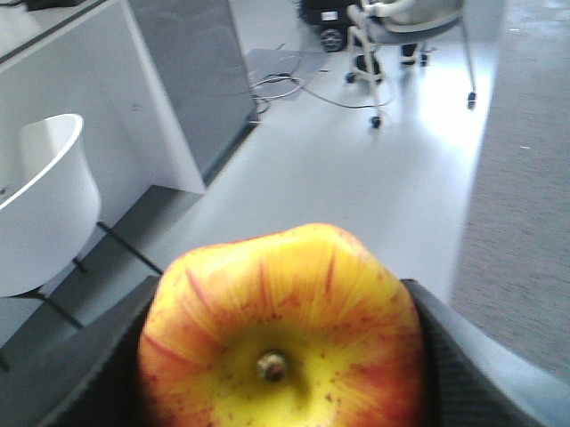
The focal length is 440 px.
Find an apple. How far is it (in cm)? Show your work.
Pixel: (281, 329)
Opposite edges: (144, 325), (419, 325)
Size in pixels = 419 − 144 = 275 px
True size ≈ 5.8 cm
Depth = focal length × true size ÷ size in pixels = 440 × 5.8 ÷ 275 = 9.3 cm
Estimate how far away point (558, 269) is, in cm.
51.8
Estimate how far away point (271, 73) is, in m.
2.931
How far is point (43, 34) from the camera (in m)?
1.260
